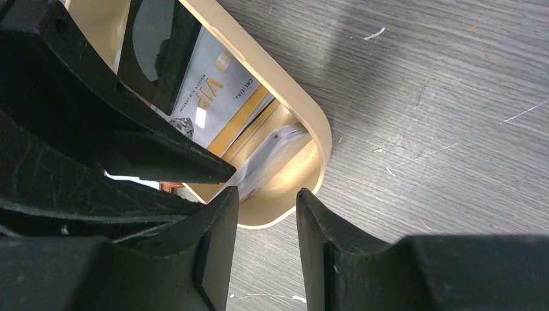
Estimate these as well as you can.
* **distance camera to the spot at 391,98:** 17.0 cm.
* **the spot at 50,101 range from camera:** 11.3 cm.
* **the spot at 122,59 observed depth:** 20.2 cm.
* **camera depth of the spot at 439,182:** 18.2 cm.
* **range to the spot at 430,151:** 17.6 cm.
* **the spot at 98,61 depth (from camera):** 11.8 cm.
